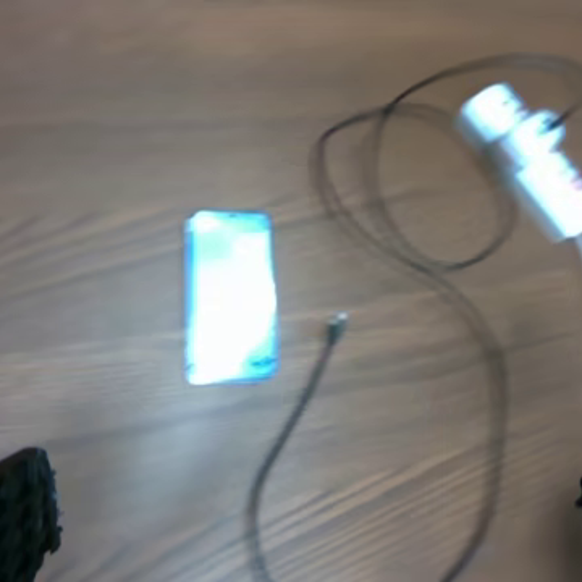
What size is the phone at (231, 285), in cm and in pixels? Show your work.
Physical size ≈ 16.0 cm
Edges: (231, 212), (231, 382)
Size in the image = 382 − 212 = 170 px
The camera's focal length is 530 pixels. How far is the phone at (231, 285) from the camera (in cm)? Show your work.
Depth = focal length × physical size / size in the image = 530 × 16.0 / 170 = 49.9 cm
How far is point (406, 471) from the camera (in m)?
0.502
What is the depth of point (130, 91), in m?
0.516
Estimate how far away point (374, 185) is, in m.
0.575
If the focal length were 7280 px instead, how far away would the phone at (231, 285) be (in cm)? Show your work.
Depth = focal length × physical size / size in the image = 7280 × 16.0 / 170 = 685.2 cm
